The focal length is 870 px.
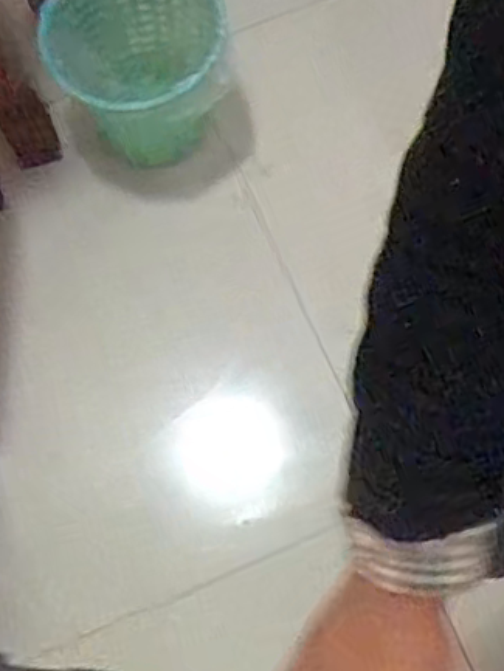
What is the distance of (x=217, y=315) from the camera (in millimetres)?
1345

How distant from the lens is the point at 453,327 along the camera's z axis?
410mm

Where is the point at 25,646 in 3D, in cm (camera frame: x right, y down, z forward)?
(-28.4, 38.9, 112.2)

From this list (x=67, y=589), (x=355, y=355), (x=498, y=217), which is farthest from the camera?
(x=67, y=589)

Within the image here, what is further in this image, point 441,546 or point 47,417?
point 47,417

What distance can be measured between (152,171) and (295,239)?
0.240 metres

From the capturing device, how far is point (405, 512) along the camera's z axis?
44.4cm

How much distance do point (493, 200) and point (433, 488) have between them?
15.2 centimetres

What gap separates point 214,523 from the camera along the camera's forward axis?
1.231 meters

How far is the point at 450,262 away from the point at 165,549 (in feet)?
2.982

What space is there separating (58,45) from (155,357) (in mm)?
476

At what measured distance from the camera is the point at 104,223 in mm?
1279

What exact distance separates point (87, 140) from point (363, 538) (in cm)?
96.6

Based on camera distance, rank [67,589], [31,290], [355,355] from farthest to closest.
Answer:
1. [31,290]
2. [67,589]
3. [355,355]

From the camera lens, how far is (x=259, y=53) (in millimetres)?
1236

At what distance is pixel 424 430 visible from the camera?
43.3cm

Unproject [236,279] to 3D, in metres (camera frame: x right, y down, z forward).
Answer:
(-0.024, -0.086, 1.336)

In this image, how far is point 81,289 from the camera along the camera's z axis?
1.299 m

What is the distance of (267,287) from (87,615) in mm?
533

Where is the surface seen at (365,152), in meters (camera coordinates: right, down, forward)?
(0.173, -0.280, 1.317)

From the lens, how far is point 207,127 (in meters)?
1.230

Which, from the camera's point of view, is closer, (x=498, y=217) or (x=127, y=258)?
(x=498, y=217)

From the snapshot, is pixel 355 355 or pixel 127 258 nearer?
pixel 355 355
